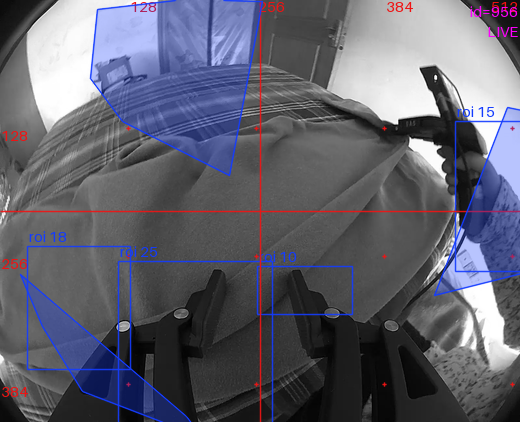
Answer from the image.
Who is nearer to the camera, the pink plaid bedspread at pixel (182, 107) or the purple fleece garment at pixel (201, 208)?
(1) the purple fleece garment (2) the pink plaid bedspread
(1) the purple fleece garment
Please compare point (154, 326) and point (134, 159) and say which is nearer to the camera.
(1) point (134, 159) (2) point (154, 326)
(2) point (154, 326)
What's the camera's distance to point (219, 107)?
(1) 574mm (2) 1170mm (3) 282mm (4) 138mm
(3) 282mm
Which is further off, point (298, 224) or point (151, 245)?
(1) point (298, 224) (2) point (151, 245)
(1) point (298, 224)
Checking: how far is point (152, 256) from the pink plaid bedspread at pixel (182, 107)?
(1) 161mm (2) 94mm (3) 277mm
(3) 277mm
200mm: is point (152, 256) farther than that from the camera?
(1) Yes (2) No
(2) No
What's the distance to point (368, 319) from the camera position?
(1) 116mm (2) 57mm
(1) 116mm
